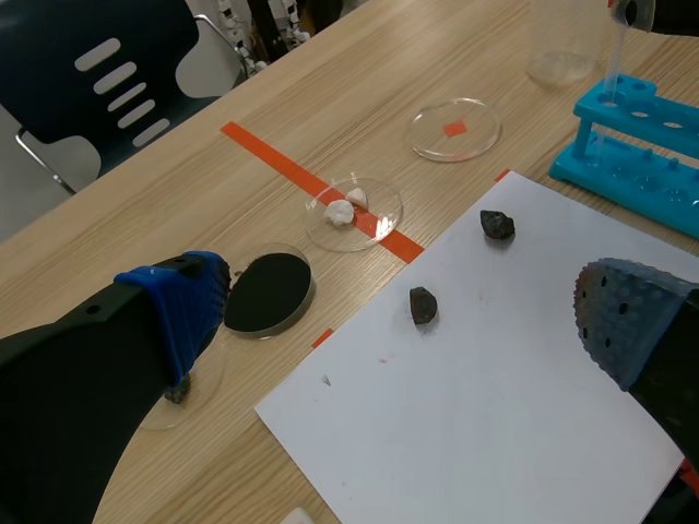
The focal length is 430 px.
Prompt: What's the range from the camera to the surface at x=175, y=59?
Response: 1023 mm

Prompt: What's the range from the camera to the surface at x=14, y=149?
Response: 913 mm

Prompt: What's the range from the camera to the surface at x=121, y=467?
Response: 300 mm

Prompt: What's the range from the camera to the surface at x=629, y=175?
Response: 337 mm

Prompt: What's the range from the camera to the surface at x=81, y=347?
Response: 69 mm

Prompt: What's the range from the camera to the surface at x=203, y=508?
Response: 274 mm

